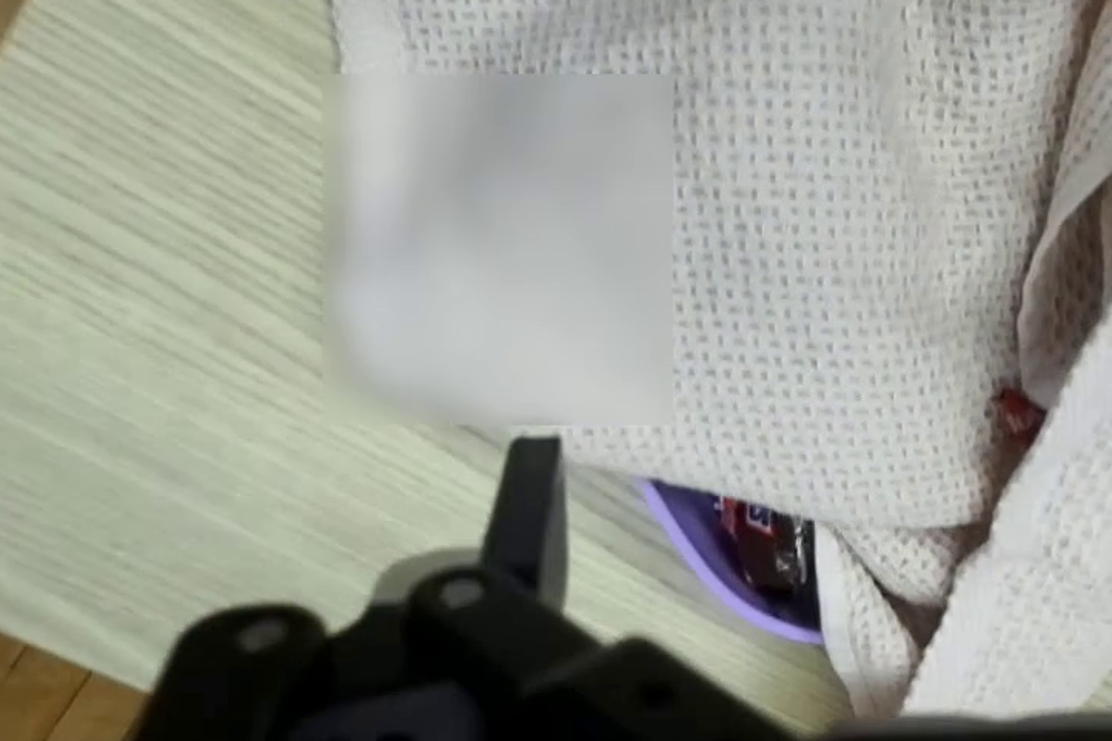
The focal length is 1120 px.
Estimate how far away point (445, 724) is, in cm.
10.5
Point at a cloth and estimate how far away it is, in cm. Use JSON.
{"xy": [1012, 196], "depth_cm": 28.1}
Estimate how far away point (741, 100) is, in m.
0.27
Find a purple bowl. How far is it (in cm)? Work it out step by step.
Pixel: (684, 509)
Endpoints: (663, 483), (785, 638)
Apparent size = √((785 - 663)² + (638 - 483)²) = 197 px
True size ≈ 5.6 cm
Distance from the camera = focal length × true size / apparent size = 1120 × 5.6 / 197 = 31.8 cm
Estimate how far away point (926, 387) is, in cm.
28.2
